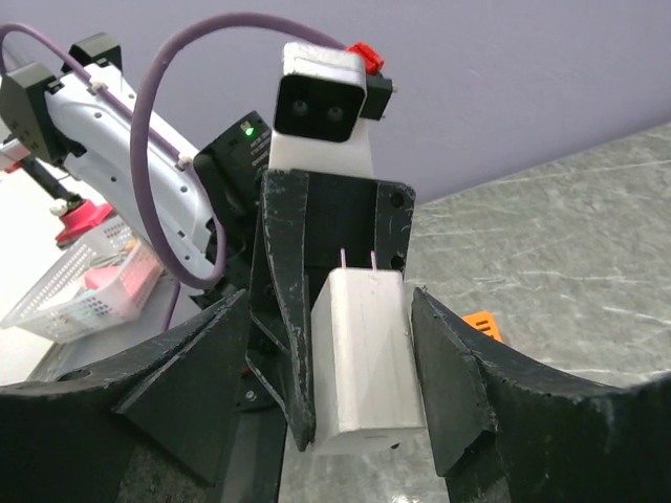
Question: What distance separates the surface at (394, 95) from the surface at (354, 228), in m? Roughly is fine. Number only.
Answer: 0.52

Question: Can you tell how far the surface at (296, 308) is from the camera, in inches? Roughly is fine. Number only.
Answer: 7

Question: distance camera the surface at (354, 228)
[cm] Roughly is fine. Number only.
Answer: 21

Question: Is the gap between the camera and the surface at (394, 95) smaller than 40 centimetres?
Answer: No.

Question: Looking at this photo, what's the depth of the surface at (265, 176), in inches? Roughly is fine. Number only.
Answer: 8

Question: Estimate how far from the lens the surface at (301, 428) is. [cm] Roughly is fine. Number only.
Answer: 15

